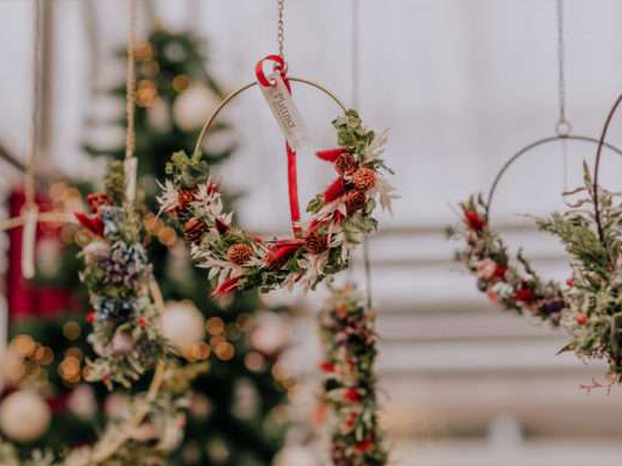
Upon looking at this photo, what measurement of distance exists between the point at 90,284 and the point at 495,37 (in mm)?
4812

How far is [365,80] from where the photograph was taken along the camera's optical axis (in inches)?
313

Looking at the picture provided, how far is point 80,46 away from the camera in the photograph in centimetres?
770

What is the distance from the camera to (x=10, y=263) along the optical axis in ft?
24.1

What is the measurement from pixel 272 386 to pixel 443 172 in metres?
3.82

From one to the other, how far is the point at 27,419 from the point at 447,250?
5.54m

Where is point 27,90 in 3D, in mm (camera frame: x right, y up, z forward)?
(-1696, 852, 7361)

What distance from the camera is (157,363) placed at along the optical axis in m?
3.13

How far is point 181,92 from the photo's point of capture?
535cm

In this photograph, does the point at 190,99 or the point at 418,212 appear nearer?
the point at 190,99

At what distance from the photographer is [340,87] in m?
8.16

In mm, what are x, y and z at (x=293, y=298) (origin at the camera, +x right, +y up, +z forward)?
(-97, -358, 6727)

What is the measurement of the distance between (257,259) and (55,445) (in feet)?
9.93

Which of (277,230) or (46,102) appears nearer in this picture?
(46,102)

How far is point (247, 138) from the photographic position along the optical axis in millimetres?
8758

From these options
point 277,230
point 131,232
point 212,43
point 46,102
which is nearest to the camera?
point 131,232

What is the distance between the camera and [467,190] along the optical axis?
29.6ft

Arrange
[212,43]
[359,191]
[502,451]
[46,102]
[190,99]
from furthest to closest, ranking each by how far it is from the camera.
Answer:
[502,451] > [46,102] > [212,43] > [190,99] > [359,191]

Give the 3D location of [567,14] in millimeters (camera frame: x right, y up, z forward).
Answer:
(1482, 1260, 7188)

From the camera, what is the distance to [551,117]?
801 cm

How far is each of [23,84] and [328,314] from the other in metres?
4.27

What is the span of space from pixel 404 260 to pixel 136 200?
21.4 feet

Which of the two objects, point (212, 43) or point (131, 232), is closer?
point (131, 232)
